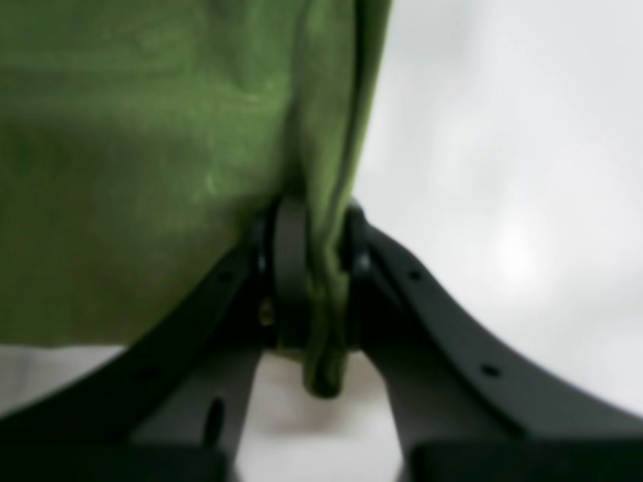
If you measured straight from point (337, 96) to point (164, 61) with a ruler, what would you get? Use a full sentence.
Measured in 3D, the distance from point (337, 96) to point (164, 61) is 54 mm.
Is it point (337, 96) or point (401, 268) that's farther from the camera? Use a full sentence.
Comparing point (337, 96) with point (401, 268), the object at greater depth is point (337, 96).
I need to know if point (315, 102) is closer than 150 mm to the camera. True or false?
true
I'm trying to tell which is farther from the camera, point (528, 381) or point (97, 131). Use a full sentence.
Between point (528, 381) and point (97, 131), the greater distance from the camera belongs to point (97, 131).
